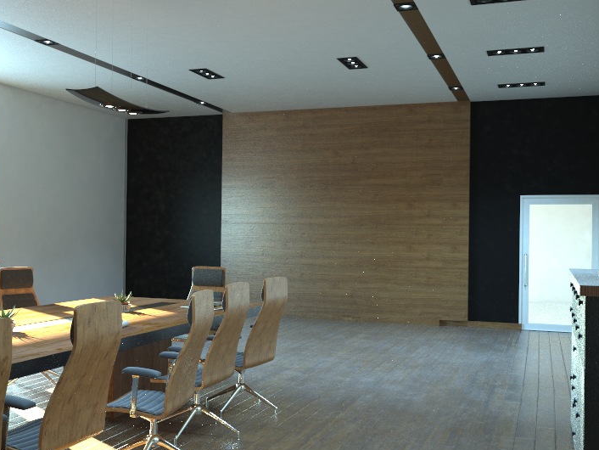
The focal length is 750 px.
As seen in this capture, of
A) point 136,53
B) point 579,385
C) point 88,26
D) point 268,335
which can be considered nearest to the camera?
point 579,385

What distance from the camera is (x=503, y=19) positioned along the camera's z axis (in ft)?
25.9

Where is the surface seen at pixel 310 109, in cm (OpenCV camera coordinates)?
(20, -205, 1338)

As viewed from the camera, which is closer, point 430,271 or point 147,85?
point 147,85

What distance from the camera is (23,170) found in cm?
1169

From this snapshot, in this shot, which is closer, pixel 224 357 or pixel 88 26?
pixel 224 357

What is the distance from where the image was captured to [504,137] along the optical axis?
12.5 metres

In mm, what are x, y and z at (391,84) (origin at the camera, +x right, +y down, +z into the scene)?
(1350, -2071, 11223)

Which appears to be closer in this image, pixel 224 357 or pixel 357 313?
pixel 224 357

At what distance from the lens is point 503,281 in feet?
40.8

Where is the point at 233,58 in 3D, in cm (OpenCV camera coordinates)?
(-84, -212, 955)

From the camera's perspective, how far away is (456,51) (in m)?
9.23

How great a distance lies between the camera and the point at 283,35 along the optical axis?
8.47 meters

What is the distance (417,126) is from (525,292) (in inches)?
127

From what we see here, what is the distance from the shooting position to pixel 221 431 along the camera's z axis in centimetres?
556

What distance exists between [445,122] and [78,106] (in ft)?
20.8

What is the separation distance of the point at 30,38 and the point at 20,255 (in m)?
4.24

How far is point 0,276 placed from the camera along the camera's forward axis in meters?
7.03

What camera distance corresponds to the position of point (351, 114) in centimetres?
1315

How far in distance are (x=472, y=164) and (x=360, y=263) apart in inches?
98.0

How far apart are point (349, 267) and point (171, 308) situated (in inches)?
265

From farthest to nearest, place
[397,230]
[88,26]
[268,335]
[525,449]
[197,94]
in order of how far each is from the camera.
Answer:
[397,230]
[197,94]
[88,26]
[268,335]
[525,449]

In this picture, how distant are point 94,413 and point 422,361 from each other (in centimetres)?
573
